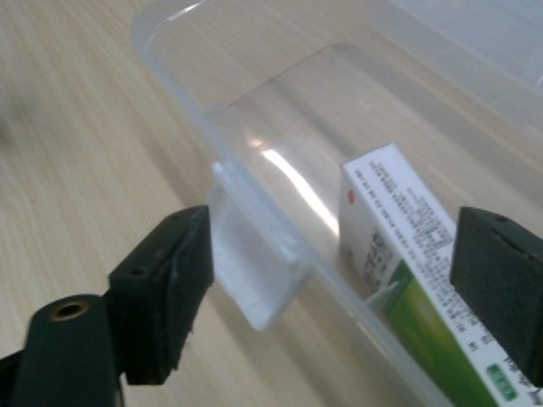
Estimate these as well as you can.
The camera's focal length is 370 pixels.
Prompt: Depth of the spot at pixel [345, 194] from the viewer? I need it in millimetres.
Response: The depth is 179 mm.

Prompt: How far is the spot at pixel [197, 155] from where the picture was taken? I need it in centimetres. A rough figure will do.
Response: 30 cm or so.

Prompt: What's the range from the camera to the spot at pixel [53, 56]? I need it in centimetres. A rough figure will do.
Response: It's about 38 cm away.

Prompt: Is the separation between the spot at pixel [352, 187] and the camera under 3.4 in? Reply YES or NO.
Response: NO

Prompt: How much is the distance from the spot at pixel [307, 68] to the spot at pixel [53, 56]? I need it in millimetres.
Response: I'd say 259 mm.

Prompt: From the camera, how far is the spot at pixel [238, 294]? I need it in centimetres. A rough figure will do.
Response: I'd say 19 cm.

